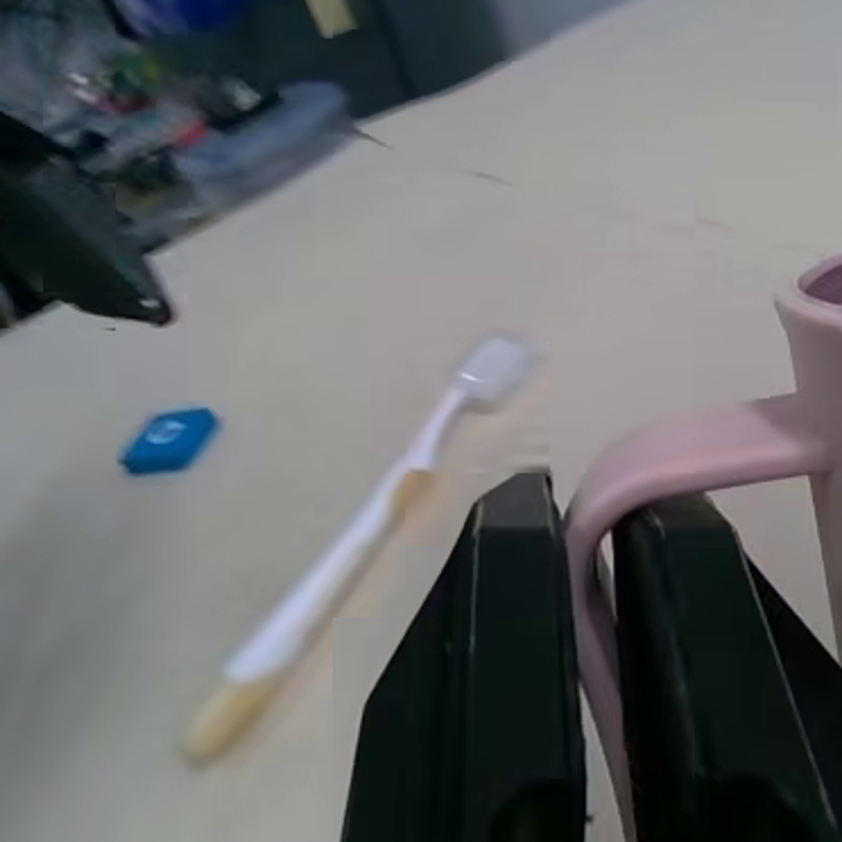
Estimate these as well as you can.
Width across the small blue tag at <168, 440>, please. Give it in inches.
1.6 inches.
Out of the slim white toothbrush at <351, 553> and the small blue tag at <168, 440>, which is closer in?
The slim white toothbrush.
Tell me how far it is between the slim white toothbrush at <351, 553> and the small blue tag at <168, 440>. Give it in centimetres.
13.4 centimetres.
